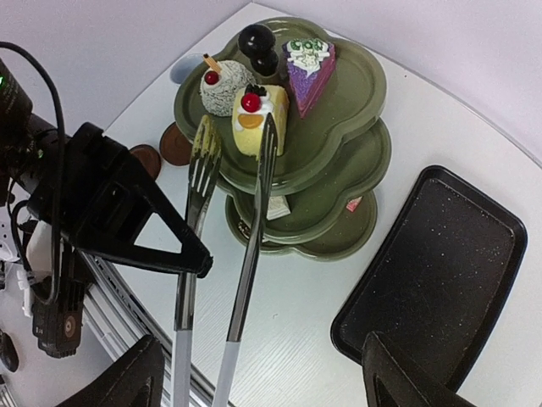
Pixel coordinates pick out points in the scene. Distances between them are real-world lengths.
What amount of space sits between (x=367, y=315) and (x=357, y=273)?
0.07 m

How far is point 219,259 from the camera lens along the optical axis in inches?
18.86

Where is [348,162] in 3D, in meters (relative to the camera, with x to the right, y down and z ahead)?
(0.102, -0.051, 0.344)

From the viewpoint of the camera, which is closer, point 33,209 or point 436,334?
point 33,209

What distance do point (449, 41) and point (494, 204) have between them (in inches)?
12.22

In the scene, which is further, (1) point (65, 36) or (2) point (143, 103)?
(2) point (143, 103)

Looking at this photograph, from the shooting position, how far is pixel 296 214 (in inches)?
13.35

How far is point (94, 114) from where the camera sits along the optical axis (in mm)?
585

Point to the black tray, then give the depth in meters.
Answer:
[440,254], 0.409 meters

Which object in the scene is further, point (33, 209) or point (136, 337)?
point (136, 337)

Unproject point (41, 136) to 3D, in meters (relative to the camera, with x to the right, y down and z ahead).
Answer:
(-0.164, -0.049, 0.165)

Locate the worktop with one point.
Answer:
(297,314)

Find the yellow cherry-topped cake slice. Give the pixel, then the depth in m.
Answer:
(254, 122), 0.202 m

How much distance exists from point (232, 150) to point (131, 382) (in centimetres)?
20.6

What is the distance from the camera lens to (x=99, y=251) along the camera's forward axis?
146 mm

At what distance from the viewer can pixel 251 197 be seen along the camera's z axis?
13.80 inches

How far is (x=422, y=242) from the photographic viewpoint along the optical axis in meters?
0.42

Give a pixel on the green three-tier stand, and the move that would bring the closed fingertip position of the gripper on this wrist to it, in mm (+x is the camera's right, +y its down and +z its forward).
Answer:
(356, 92), offset (82, -151, 145)

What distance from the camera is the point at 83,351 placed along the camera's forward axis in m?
0.46

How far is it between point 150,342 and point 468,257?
489 millimetres

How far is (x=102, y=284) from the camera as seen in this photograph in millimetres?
495
